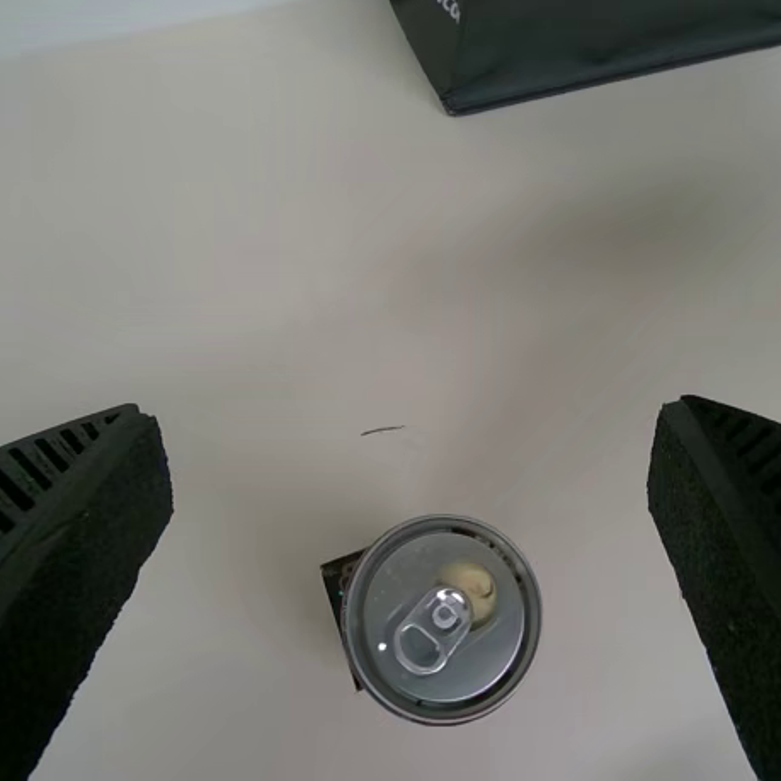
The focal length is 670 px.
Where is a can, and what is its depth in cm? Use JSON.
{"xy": [417, 560], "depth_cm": 18.7}
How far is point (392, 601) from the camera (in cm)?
18.2
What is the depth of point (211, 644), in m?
0.30
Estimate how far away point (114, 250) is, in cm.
37.7
